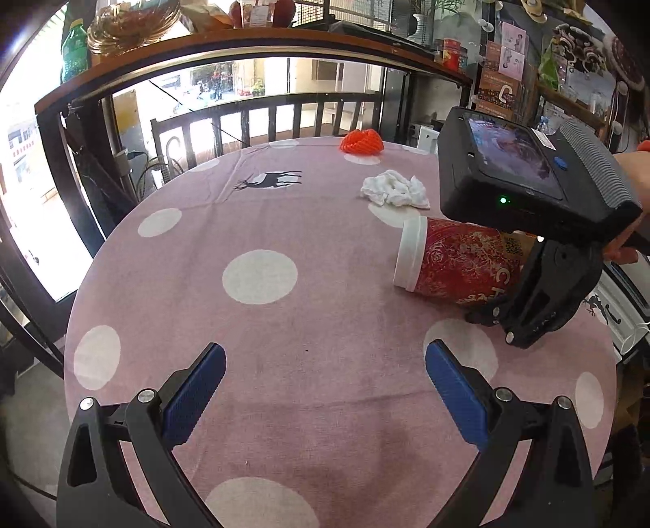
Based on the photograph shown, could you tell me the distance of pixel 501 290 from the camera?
0.526ft

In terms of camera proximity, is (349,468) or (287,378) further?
(287,378)

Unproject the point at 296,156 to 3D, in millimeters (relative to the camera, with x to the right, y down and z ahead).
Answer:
(-56, -220, 438)

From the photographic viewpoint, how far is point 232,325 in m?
0.182

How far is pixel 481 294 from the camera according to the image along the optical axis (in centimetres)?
17.0

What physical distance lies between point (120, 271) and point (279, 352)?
21.4cm

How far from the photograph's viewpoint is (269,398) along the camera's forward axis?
0.475ft

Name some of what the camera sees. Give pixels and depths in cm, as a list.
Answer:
- cup (455, 264): 17.0 cm
- crumpled white tissue (396, 191): 31.1 cm
- pink dotted tablecloth (284, 203): 30.8 cm

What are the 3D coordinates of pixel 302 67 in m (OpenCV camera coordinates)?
(-0.120, -1.040, 0.950)

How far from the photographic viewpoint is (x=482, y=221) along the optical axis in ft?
0.337

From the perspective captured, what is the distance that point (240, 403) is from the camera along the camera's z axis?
140 mm

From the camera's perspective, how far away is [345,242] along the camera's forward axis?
258 mm

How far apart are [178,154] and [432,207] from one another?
1.023 meters

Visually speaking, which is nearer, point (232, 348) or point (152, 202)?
point (232, 348)

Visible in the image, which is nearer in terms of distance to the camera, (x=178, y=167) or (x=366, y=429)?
(x=366, y=429)

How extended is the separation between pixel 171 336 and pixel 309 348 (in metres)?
0.113

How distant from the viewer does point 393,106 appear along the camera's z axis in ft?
3.932

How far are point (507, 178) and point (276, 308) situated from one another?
178 millimetres
